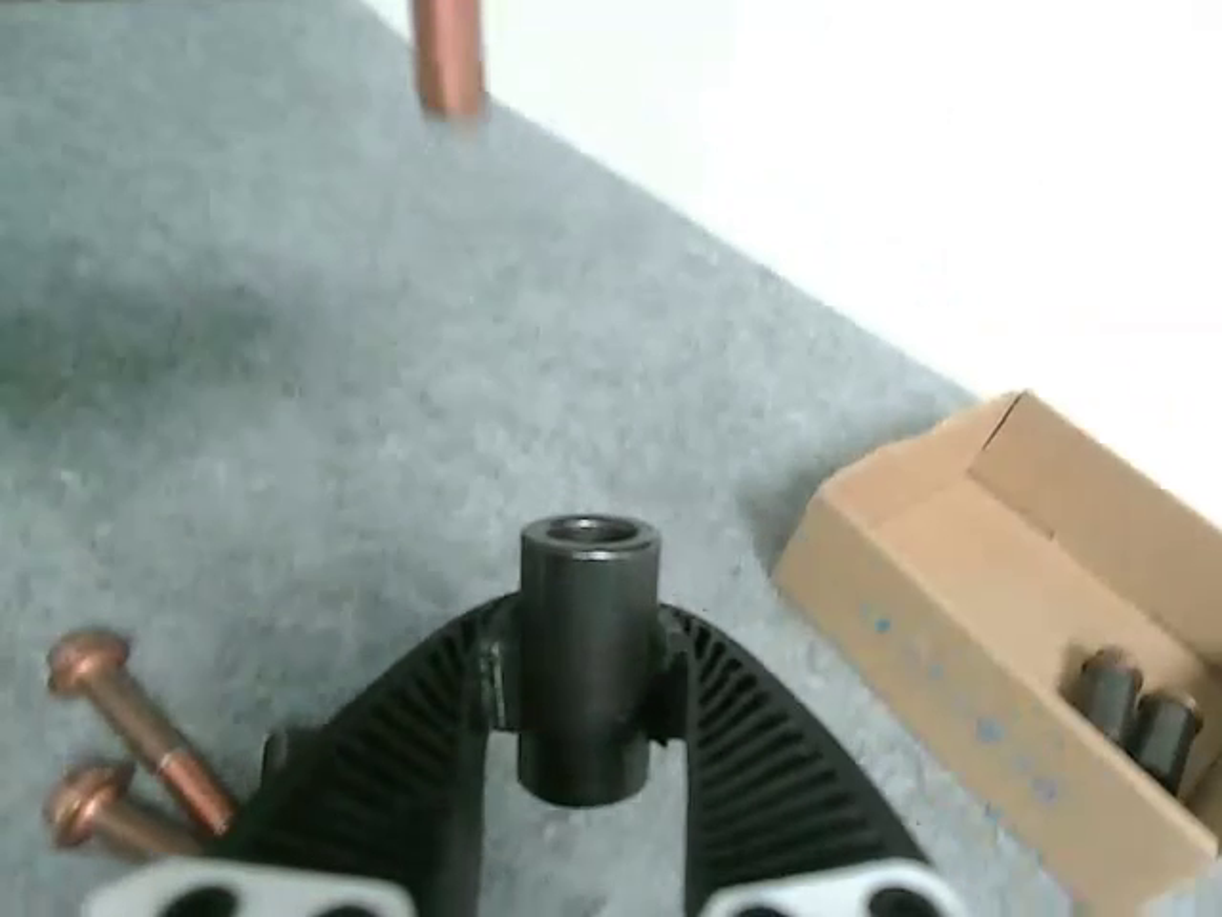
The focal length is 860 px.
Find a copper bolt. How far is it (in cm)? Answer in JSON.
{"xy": [86, 660], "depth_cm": 22.8}
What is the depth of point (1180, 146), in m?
0.373
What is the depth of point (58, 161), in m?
0.421
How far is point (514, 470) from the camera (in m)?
0.336
